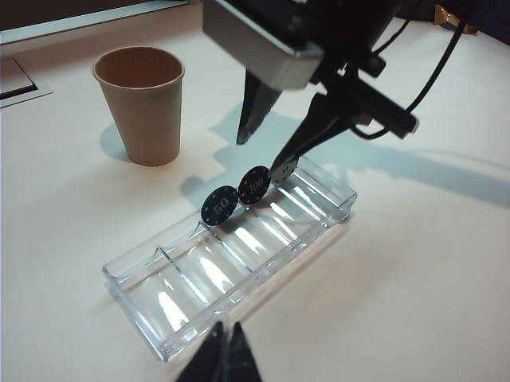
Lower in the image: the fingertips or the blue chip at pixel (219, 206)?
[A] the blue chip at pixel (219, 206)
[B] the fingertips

B

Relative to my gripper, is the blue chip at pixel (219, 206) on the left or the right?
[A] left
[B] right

A

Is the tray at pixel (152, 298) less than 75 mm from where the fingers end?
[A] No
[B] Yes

A

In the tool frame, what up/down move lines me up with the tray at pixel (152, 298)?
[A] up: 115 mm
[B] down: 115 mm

B

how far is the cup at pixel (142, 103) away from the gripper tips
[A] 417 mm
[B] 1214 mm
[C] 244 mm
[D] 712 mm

C

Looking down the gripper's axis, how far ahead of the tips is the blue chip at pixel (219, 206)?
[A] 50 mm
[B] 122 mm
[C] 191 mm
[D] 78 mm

C

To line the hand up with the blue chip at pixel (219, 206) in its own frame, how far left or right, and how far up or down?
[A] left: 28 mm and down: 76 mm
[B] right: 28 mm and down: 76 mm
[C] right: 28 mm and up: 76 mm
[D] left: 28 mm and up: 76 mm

A

